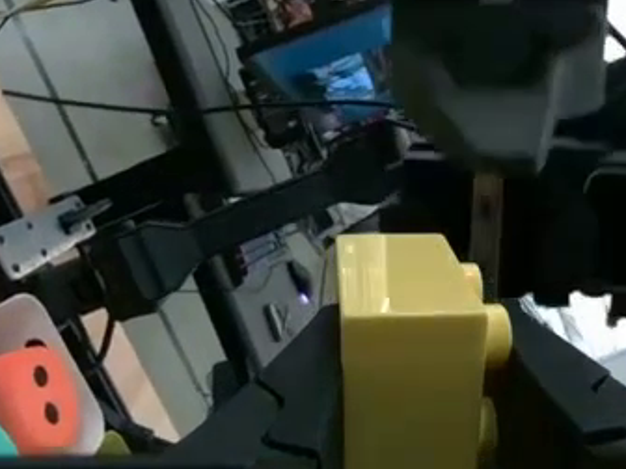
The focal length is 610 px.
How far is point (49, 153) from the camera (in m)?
2.392
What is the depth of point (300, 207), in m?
0.583
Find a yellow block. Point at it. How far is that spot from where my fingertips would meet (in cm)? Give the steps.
Where the fingertips would meet: pixel (406, 327), depth ≈ 11.0 cm
Yellow block: pixel (405, 369), depth ≈ 7.9 cm
Forward = object depth - fingertip depth = 7.9 - 11.0 = -3.1 cm
Right of the fingertips ≈ -0.3 cm
Down from the fingertips ≈ 0.0 cm
Distance = sqrt(forward^2 + right^2 + down^2) = sqrt((-3.1)^2 + (-0.3)^2 + 0.0^2) = 3.1 cm
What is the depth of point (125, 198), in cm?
102.1
